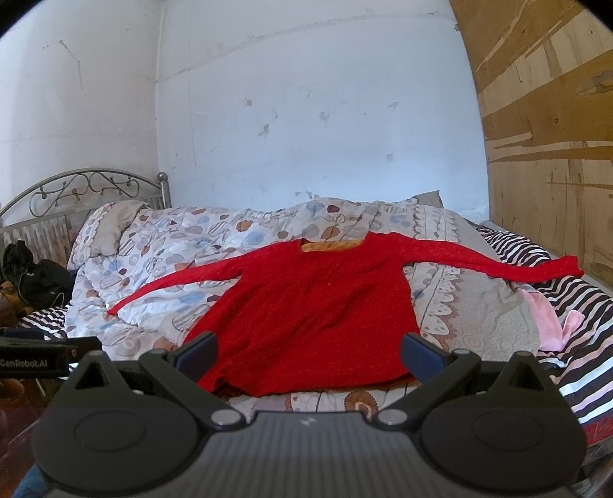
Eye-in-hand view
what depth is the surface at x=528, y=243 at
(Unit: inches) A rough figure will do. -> approx. 25 inches
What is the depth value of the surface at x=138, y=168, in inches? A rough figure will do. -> approx. 71 inches
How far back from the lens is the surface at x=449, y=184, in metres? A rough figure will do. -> approx. 1.54 metres
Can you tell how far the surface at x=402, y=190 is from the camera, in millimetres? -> approx. 1630 millimetres
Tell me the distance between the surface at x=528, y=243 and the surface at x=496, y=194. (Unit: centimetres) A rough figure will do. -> approx. 91 centimetres
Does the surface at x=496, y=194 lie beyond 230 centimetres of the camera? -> no
